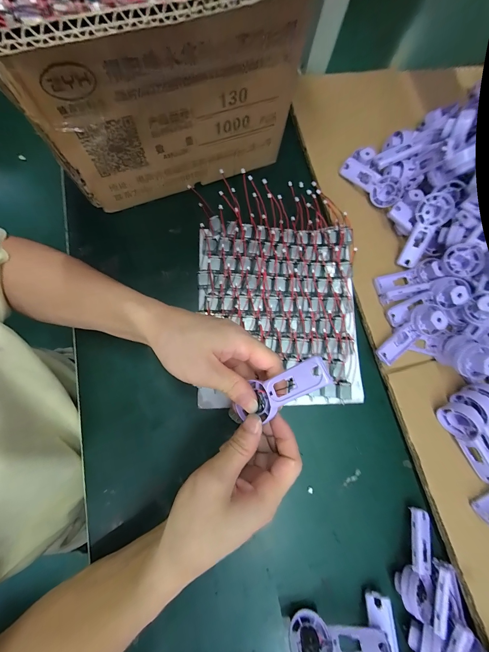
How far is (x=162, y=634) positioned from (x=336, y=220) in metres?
0.521

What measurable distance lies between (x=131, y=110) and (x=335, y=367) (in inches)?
13.81

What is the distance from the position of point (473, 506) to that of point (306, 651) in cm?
22.9

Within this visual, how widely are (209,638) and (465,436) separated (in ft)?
1.149

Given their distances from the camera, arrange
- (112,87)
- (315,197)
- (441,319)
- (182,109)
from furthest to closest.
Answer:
(315,197)
(441,319)
(182,109)
(112,87)

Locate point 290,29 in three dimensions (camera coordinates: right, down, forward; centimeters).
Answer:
(4.2, -27.4, 23.0)

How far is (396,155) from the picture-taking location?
353 millimetres

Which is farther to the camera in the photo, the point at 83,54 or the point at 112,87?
the point at 112,87

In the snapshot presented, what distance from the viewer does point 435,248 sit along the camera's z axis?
347mm

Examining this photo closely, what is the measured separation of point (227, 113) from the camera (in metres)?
0.282

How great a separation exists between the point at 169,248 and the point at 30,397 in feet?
0.769

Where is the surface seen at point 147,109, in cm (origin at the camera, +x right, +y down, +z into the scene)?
(-9.5, -21.3, 24.5)

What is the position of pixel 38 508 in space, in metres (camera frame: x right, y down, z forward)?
(-0.220, 0.195, 0.265)

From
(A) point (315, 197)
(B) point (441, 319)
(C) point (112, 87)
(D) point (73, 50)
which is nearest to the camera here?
(D) point (73, 50)

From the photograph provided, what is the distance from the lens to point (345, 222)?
33.7 cm

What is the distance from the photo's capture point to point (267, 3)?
8.08 inches

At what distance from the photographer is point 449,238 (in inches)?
12.58

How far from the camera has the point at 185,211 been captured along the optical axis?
36.1cm

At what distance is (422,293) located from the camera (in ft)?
1.044

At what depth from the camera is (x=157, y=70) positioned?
8.52 inches

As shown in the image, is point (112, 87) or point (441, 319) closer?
point (112, 87)

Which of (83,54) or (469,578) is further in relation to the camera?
(469,578)

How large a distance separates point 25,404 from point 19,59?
0.931ft
